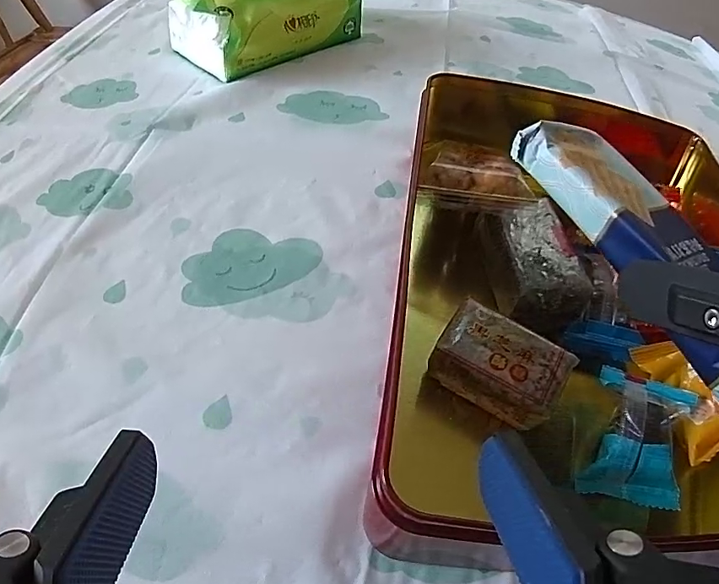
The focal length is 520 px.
[request] In this picture, how far from the camera is the point at (453, 54), in mm? Tell me briefly.
[reply] Maybe 398 mm.
[request] So how far is the point at (652, 121) from the point at (238, 125), in mm? Tell me briefly.
[reply] Estimated: 258 mm.
[request] What's the camera's distance to the point at (238, 125), in mm? Tell me briefly.
[reply] About 315 mm from the camera.
